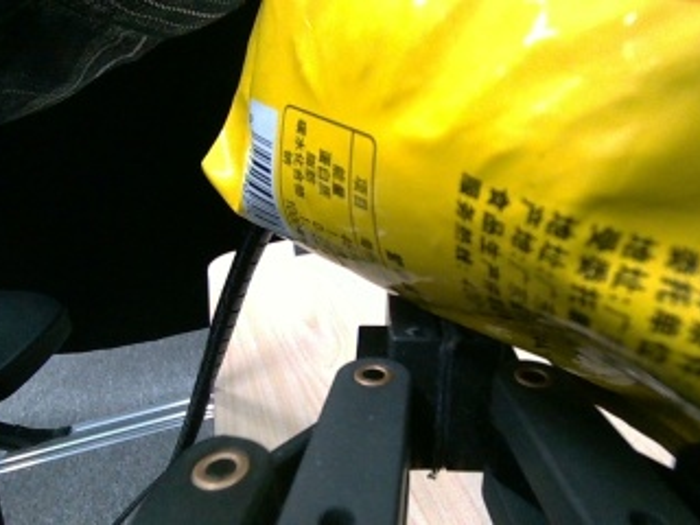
Question: From the spot at 502,184, how far is the spot at 453,285, in millimetres? Roughly is fine. Answer in a sentence.
Answer: Measured in 3D, the distance from the spot at 502,184 to the spot at 453,285 is 21 millimeters.

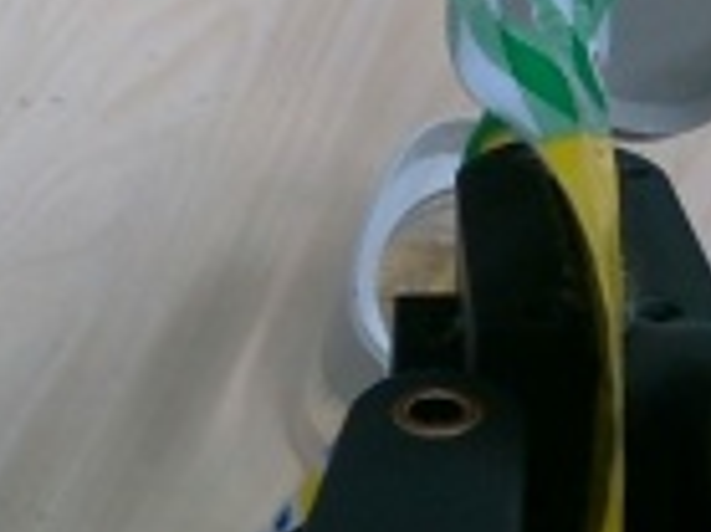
Question: From the spot at 319,278, how far is the spot at 23,156, in millimetres? Roughly is fine. Answer in a sentence.
Answer: Measured in 3D, the distance from the spot at 319,278 to the spot at 23,156 is 102 millimeters.

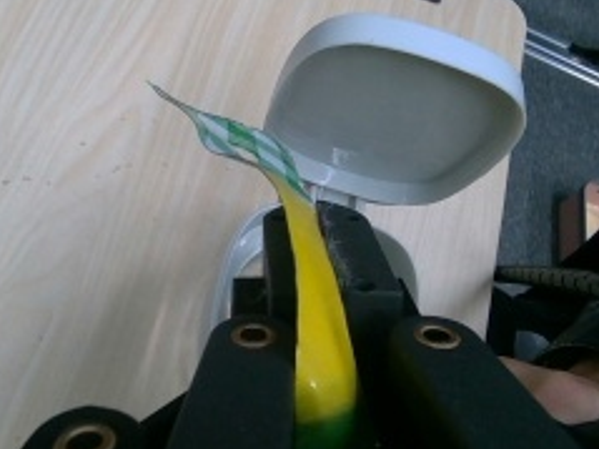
Question: From the spot at 286,257, how far is the spot at 562,229, in millimetres? Roughly is fine. Answer in a sentence.
Answer: Measured in 3D, the distance from the spot at 286,257 to the spot at 562,229 is 1219 millimeters.

